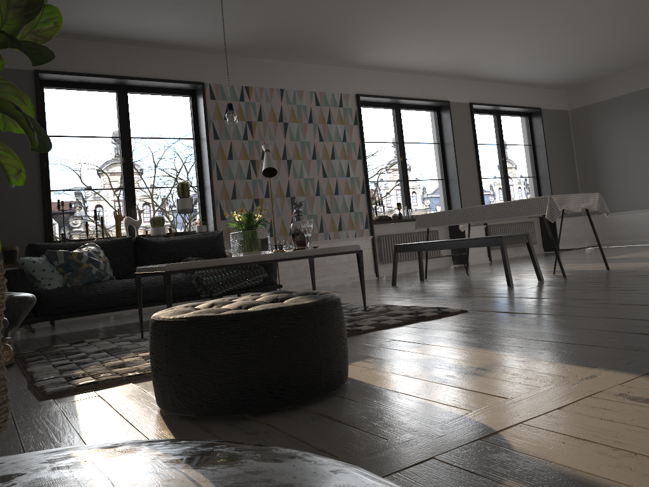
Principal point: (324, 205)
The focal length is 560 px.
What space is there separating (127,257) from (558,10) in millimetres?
5517

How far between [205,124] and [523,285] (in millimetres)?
3978

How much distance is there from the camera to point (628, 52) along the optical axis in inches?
338

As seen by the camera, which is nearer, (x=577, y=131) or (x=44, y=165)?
(x=44, y=165)

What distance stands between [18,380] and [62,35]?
4.24 metres

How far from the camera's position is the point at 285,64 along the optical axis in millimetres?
7428

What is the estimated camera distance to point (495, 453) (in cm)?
131

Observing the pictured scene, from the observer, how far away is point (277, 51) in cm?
701

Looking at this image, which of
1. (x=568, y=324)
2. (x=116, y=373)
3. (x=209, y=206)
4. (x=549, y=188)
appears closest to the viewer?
(x=116, y=373)

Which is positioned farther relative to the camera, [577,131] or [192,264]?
[577,131]

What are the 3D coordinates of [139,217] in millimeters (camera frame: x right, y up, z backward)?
(-2064, -134, -6265)

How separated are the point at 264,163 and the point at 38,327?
277 cm

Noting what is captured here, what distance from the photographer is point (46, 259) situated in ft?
14.5

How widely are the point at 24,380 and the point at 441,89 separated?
24.6 ft

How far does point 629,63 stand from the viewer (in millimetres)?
9190

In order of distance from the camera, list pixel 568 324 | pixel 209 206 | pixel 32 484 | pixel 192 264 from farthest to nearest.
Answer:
pixel 209 206 → pixel 192 264 → pixel 568 324 → pixel 32 484

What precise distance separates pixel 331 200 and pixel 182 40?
2.75 meters

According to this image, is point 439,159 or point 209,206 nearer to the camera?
point 209,206

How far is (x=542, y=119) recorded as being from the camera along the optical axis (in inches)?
400

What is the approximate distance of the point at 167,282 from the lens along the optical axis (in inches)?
131

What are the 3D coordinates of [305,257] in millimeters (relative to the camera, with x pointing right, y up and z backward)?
(-132, -356, -3840)

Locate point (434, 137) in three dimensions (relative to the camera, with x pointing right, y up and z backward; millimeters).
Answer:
(1817, 1111, -9266)

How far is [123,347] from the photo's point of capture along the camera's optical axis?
136 inches
